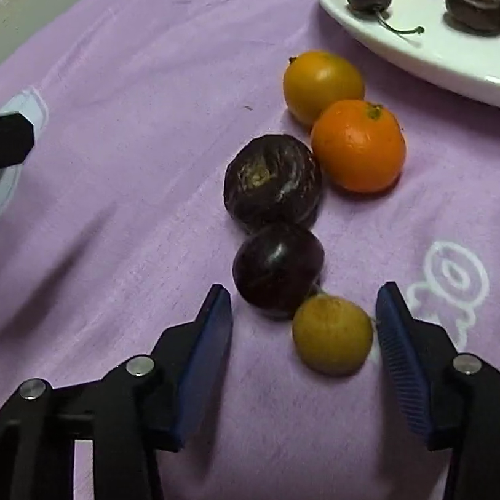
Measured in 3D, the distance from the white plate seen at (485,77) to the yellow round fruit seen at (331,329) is 11.1 centimeters.
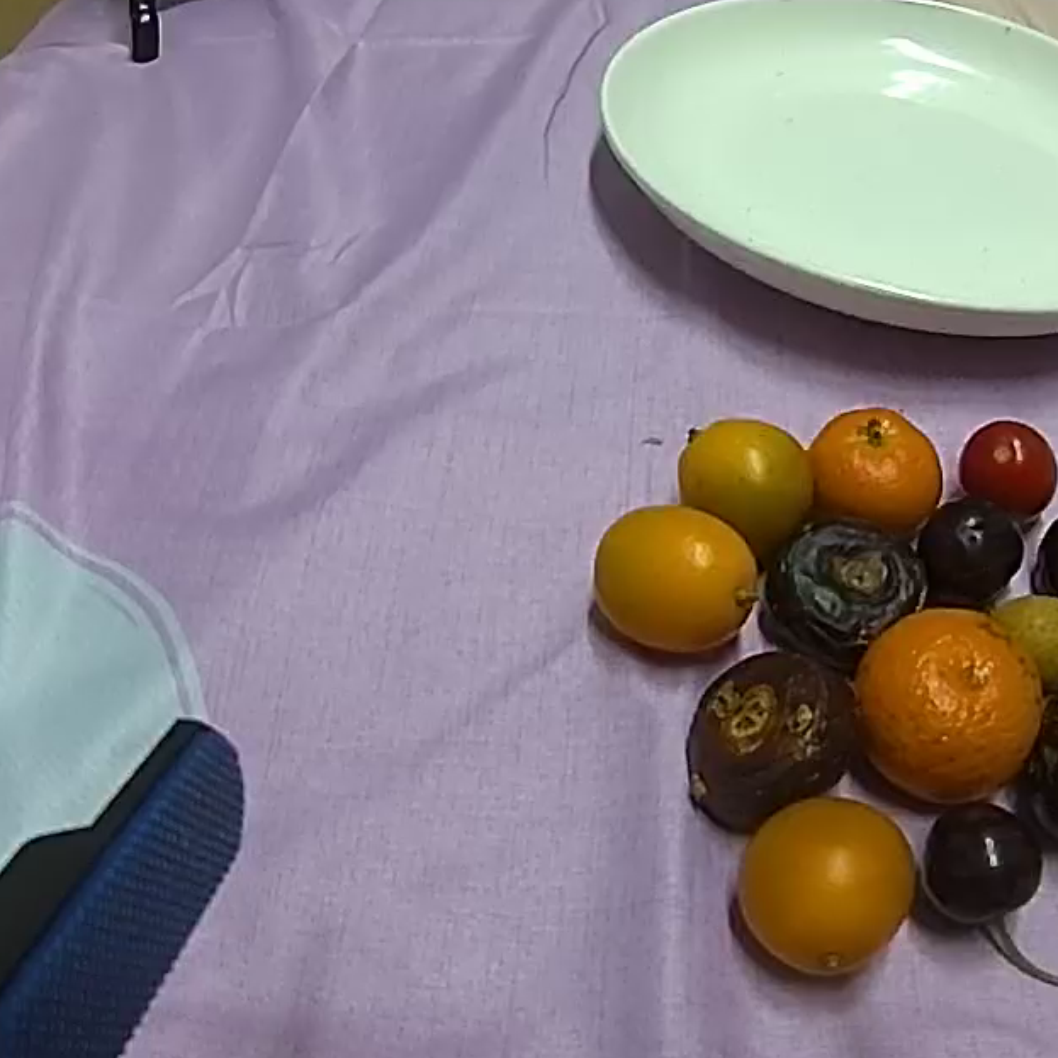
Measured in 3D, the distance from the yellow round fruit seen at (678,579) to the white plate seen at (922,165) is 25.3 centimeters.
